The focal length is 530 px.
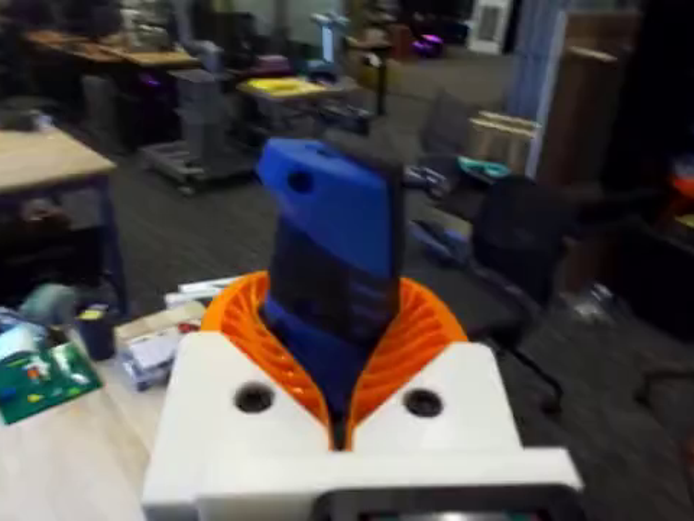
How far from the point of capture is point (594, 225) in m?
2.587

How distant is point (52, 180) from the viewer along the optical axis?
2124mm

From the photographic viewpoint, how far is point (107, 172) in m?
2.294

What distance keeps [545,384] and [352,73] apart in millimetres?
3203

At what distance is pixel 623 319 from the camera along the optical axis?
112.81 inches

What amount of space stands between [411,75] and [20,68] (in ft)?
14.106

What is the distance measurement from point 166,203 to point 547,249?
294.7 centimetres

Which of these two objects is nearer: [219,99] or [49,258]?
[49,258]

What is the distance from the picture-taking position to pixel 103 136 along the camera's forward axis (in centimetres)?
512.0

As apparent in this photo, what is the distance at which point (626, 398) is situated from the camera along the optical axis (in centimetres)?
230.3

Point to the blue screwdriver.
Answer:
(331, 246)

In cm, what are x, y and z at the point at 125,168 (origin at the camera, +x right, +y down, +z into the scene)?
(-192.5, -79.7, 449.3)

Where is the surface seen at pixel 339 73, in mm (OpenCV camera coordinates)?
(-69, -1575, 4422)

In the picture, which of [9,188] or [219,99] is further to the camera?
[219,99]

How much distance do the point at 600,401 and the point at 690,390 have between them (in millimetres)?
449

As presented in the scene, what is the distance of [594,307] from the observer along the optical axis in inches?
114.80

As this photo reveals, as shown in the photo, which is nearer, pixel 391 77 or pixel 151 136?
pixel 391 77

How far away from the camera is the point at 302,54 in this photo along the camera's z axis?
4.842 meters
